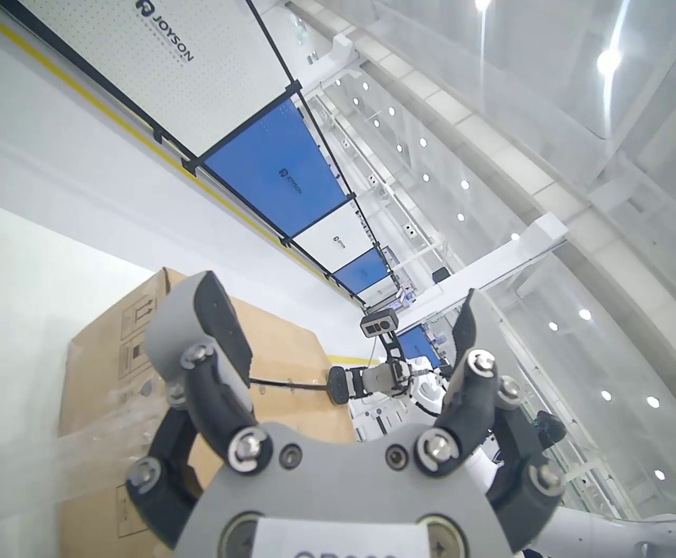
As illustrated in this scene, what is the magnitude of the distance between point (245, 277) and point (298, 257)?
5.041ft

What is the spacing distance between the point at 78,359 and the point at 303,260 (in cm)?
349.6

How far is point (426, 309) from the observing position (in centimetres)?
573.8

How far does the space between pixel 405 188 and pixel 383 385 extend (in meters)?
7.247

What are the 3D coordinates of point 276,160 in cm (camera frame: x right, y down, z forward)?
(-65.6, -114.0, 240.5)

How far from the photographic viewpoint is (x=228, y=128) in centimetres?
201.7

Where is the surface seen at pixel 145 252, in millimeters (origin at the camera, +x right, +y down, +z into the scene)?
(-1040, -139, 1274)

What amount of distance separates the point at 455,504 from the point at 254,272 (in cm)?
232.6

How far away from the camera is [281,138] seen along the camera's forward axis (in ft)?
7.377

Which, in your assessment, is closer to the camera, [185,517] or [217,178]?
[185,517]

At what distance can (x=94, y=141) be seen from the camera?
1317mm

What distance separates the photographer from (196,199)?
1.981 meters

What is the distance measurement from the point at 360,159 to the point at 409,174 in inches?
56.74

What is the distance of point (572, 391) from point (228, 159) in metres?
7.743

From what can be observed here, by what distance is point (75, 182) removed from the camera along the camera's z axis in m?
1.103

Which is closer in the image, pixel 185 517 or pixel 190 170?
pixel 185 517

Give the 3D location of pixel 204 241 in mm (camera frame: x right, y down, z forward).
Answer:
(-1015, -273, 1795)

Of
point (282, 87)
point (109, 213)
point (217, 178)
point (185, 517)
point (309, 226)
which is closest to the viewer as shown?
point (185, 517)

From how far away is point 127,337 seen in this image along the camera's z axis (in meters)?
0.229

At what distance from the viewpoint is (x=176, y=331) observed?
0.262 ft

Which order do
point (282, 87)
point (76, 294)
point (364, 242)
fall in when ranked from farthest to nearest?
point (364, 242) → point (282, 87) → point (76, 294)

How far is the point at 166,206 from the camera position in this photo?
1.621 m

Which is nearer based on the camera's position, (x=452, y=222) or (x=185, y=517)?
(x=185, y=517)
